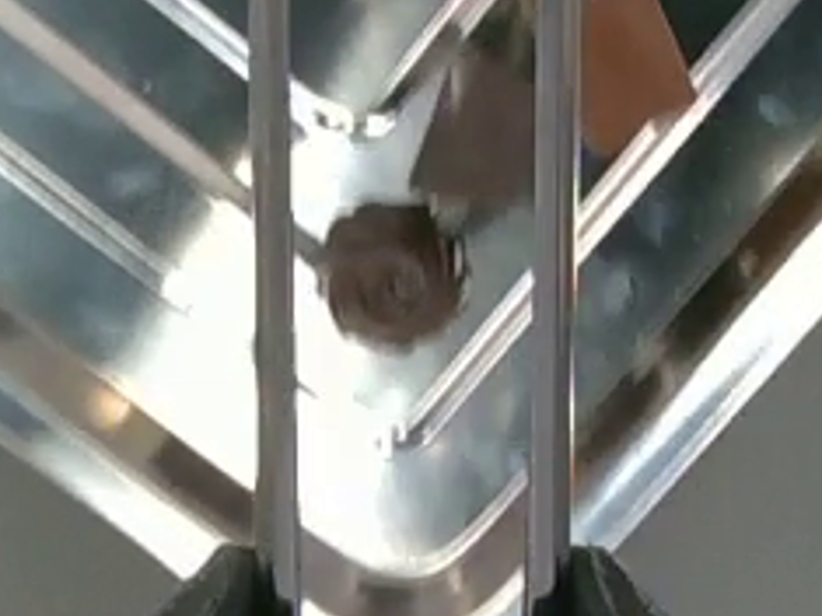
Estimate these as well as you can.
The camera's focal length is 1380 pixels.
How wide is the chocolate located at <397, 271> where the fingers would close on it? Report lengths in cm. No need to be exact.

Approximately 3 cm.

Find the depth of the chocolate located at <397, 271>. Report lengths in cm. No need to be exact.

It's 25 cm away.

